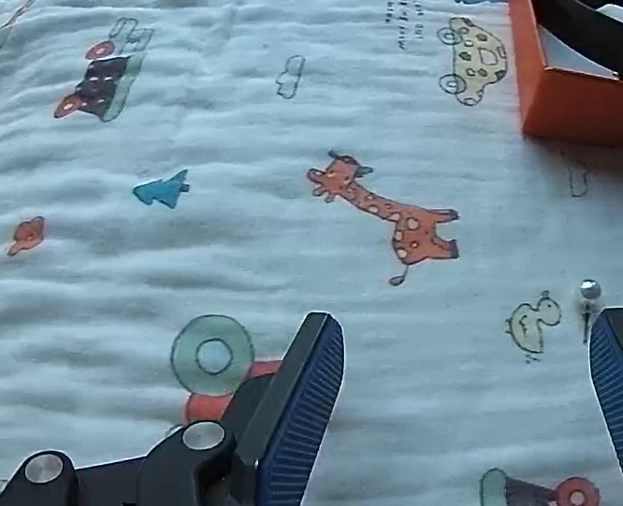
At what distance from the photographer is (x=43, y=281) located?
0.16m

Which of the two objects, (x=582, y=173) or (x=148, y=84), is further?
(x=148, y=84)

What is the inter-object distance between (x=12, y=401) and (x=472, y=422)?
0.12 m

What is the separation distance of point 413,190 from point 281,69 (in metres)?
0.07

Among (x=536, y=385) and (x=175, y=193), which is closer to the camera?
(x=536, y=385)

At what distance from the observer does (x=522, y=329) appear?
14.8 centimetres

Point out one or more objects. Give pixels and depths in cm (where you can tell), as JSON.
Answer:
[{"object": "pearl stud", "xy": [587, 295], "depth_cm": 14.7}, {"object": "black watch", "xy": [615, 19]}]

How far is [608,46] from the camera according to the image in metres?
0.16

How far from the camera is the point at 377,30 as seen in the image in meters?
0.21

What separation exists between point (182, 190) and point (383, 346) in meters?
0.08

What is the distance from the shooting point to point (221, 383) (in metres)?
0.14

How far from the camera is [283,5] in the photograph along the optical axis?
8.86 inches

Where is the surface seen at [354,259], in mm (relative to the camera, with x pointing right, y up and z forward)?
(12, -2, 162)

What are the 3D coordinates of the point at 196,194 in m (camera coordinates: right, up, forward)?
(-0.036, 0.017, 0.175)

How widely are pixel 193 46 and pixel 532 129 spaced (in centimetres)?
13.3

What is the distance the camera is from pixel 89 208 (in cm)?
17.4

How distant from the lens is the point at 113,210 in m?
0.17

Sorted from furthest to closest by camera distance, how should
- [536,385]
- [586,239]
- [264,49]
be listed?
[264,49], [586,239], [536,385]
